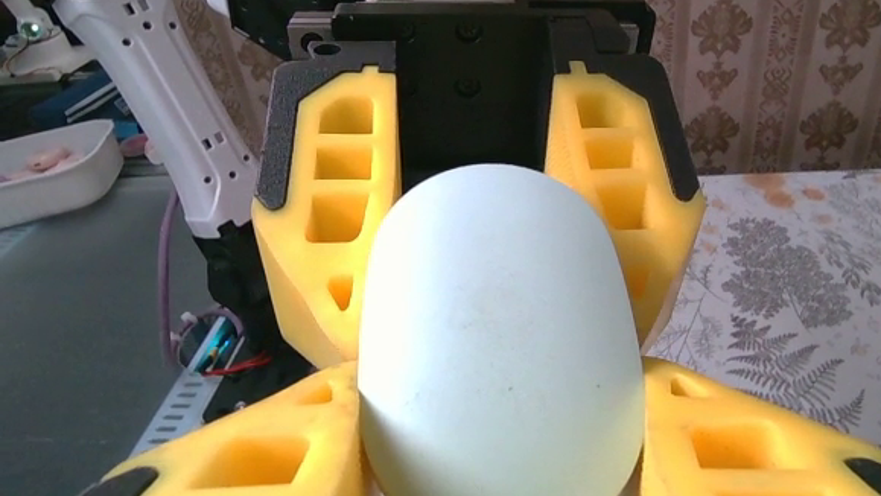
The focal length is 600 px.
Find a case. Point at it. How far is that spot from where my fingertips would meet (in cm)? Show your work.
Where the fingertips would meet: at (498, 396), depth ≈ 9.3 cm
Case: at (499, 353), depth ≈ 8.0 cm
Forward = object depth − fingertip depth = 8.0 − 9.3 = -1.3 cm
Right of the fingertips ≈ 0.0 cm
Down from the fingertips ≈ -1.1 cm
Total distance = √(forward² + right² + down²) = √((-1.3)² + 0.0² + (-1.1)²) = 1.7 cm
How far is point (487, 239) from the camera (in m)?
0.09
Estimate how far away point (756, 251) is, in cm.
58.8
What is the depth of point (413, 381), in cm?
7.7
